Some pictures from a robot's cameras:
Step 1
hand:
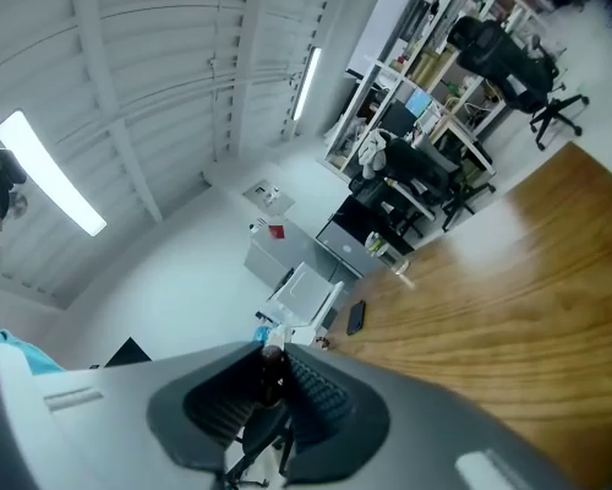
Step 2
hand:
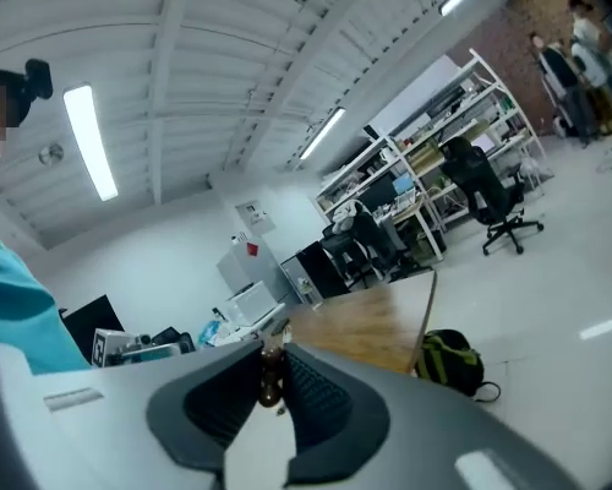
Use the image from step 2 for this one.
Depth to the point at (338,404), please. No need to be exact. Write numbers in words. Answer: six centimetres
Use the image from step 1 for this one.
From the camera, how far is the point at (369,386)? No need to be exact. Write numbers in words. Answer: six centimetres
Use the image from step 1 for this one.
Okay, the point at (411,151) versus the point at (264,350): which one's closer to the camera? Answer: the point at (264,350)
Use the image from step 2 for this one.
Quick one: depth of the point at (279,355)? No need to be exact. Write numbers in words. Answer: nine centimetres
